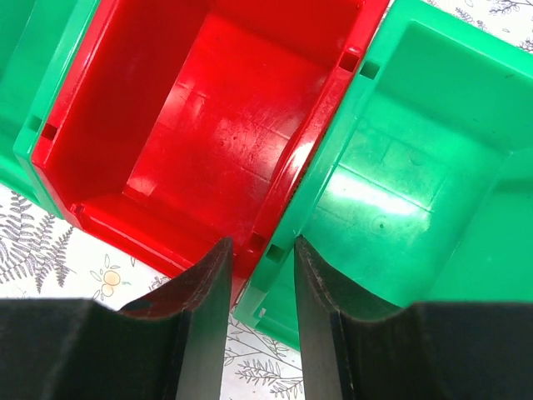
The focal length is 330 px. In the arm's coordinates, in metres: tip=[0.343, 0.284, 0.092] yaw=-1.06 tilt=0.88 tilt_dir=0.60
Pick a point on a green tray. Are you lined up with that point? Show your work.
Green tray: pixel (413, 199)
Spot straight below the gripper: (263, 245)
Offset right in the picture ≈ 0.089 m
Offset up in the picture ≈ 0.022 m
Picture right, in the arm's axes = (cos(yaw), sin(yaw)) = (cos(-1.06), sin(-1.06)) = (0.489, -0.872)
Picture up, in the arm's axes = (-sin(yaw), cos(yaw)) = (0.872, 0.489)
Move = offset right · picture right + offset up · picture up = 0.089 · (0.489, -0.872) + 0.022 · (0.872, 0.489) = (0.063, -0.067) m
Goal = tip + move = (0.343, 0.284) + (0.063, -0.067) = (0.406, 0.217) m
Length of the move = √(0.063² + (-0.067)²) = 0.092 m
Lined up (within 0.02 m)? 0.092 ≥ 0.02, so no
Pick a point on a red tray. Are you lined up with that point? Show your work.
Red tray: pixel (191, 116)
Spot straight below the gripper: (263, 245)
Offset right in the picture ≈ -0.058 m
Offset up in the picture ≈ 0.080 m
Picture right, in the arm's axes = (cos(yaw), sin(yaw)) = (cos(-1.06), sin(-1.06)) = (0.489, -0.872)
Picture up, in the arm's axes = (-sin(yaw), cos(yaw)) = (0.872, 0.489)
Move = offset right · picture right + offset up · picture up = -0.058 · (0.489, -0.872) + 0.080 · (0.872, 0.489) = (0.041, 0.090) m
Goal = tip + move = (0.343, 0.284) + (0.041, 0.090) = (0.384, 0.374) m
Length of the move = √(0.041² + 0.090²) = 0.099 m
Lined up (within 0.02 m)? 0.099 ≥ 0.02, so no
